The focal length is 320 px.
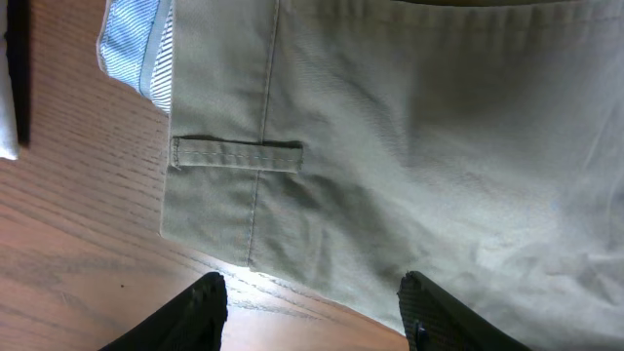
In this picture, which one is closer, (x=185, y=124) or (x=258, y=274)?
(x=185, y=124)

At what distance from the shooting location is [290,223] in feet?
0.607

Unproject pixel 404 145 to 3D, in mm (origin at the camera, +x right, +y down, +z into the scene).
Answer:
(47, -16, 165)

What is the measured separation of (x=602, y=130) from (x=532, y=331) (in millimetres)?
151

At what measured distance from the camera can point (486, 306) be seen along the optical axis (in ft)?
0.711

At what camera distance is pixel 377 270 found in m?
0.200

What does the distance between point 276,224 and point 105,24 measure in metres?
0.129

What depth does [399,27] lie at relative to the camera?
0.479 feet

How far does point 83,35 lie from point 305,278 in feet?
0.569

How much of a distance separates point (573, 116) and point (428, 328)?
0.495 feet

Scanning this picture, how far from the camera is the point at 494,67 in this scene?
0.152 meters

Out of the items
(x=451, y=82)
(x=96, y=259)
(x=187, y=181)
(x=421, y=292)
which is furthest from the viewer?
(x=96, y=259)

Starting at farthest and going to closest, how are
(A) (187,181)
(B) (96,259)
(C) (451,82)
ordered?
(B) (96,259)
(A) (187,181)
(C) (451,82)

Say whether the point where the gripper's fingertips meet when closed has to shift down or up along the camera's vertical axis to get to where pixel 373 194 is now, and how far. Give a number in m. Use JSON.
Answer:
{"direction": "up", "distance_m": 0.023}

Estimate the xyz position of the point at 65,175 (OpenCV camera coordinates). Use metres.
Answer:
(-0.137, 0.000, 0.173)

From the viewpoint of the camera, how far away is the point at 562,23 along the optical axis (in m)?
0.145

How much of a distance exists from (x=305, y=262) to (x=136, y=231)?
10.3 centimetres

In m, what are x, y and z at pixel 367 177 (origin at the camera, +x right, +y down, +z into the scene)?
(0.029, 0.001, 0.174)

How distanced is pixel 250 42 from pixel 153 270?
0.152m

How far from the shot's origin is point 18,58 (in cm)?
14.8

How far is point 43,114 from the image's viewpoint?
15.9 cm

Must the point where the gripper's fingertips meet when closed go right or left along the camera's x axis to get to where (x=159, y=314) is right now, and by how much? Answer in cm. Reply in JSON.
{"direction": "left", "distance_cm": 3.2}

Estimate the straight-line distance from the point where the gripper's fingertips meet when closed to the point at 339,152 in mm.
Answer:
88

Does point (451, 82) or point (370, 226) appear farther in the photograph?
point (370, 226)

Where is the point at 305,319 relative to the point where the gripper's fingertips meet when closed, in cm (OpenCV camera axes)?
(-0.5, 6.7, 12.6)

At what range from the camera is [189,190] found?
0.178 metres

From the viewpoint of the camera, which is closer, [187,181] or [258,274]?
[187,181]
